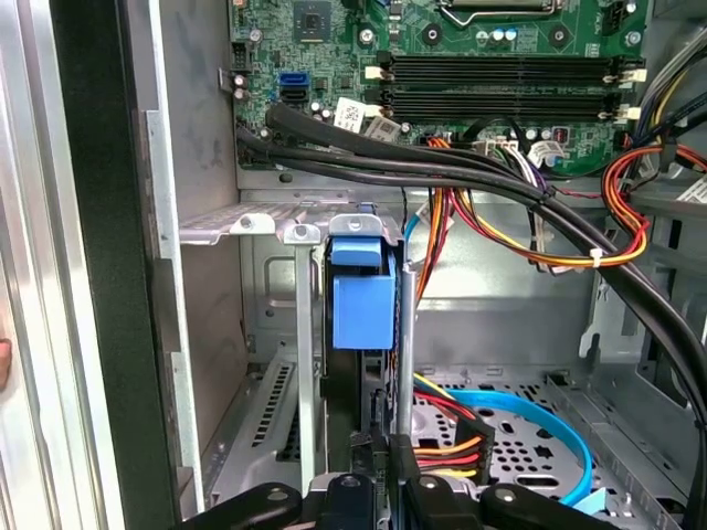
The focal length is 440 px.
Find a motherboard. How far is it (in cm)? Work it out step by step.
Pixel: (445, 69)
Endpoints: (234, 87), (634, 87)
Apparent size = 634 - 234 = 400 px
Real size ~ 23.7 cm
Distance = focal length * real size / apparent size = 440 * 23.7 / 400 = 26.1 cm
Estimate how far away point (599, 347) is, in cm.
26.2
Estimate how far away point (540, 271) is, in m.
0.259
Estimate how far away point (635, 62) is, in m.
0.251
